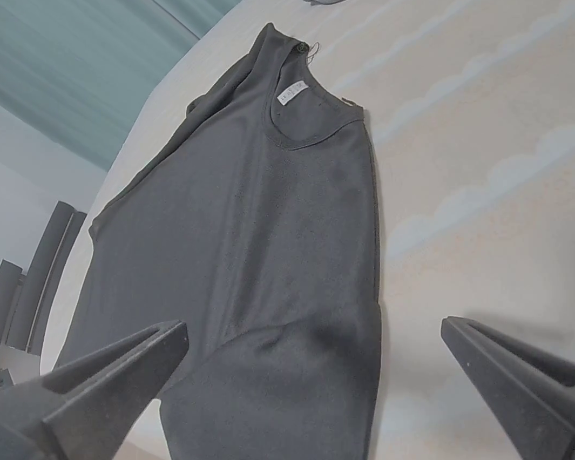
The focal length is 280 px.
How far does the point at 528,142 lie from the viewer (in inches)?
4.01

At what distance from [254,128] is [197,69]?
0.584 m

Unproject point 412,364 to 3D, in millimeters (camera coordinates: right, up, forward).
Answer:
(51, -58, 108)

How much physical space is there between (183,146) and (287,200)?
0.918 feet

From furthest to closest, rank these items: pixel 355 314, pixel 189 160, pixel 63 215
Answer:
1. pixel 63 215
2. pixel 189 160
3. pixel 355 314

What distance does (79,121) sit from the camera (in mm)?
1882

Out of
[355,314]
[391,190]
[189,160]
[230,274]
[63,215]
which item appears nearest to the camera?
[355,314]

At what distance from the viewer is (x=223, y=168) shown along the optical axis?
0.933 ft

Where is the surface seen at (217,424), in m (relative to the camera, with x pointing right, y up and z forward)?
(-0.043, -0.118, 0.153)

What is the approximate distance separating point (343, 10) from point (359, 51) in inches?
4.74

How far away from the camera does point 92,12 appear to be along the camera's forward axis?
1172mm

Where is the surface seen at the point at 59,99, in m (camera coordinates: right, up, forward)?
(-1.800, 0.933, 1.672)

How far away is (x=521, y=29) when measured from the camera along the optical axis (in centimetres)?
11.5

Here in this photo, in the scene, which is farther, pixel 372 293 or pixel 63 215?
pixel 63 215

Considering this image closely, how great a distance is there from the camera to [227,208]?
9.77 inches

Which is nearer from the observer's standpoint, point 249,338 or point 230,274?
point 249,338

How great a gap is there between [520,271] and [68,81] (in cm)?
248.6

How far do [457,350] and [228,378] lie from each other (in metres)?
0.130

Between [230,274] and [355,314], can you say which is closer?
[355,314]

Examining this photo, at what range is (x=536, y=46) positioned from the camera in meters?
0.106

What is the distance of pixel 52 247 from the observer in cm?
179.8

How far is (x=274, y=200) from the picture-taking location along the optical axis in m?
0.207
